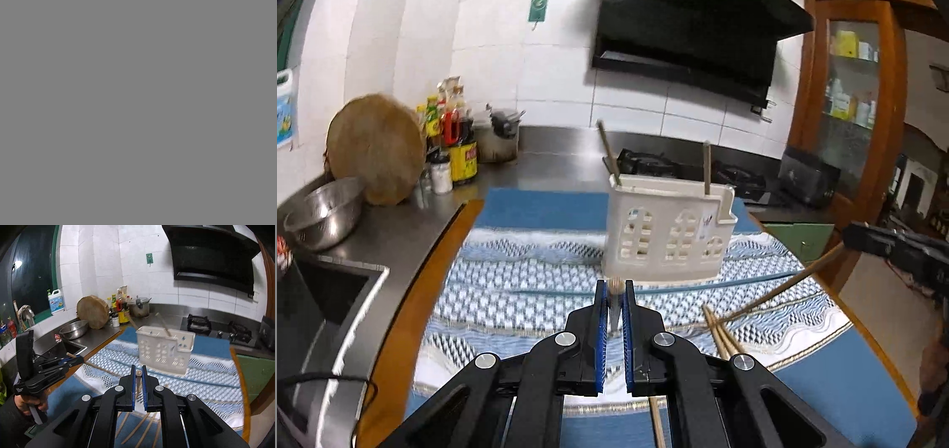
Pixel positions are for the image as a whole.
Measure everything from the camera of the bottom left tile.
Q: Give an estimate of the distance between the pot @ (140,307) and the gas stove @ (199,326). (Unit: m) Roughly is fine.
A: 0.52m
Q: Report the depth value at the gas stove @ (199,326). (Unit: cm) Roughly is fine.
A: 72cm
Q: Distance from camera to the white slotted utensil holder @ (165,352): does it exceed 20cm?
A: Yes
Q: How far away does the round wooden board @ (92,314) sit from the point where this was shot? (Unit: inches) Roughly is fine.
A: 33in
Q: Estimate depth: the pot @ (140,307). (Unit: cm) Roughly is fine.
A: 87cm
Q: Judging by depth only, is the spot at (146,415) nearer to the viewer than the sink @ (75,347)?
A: Yes
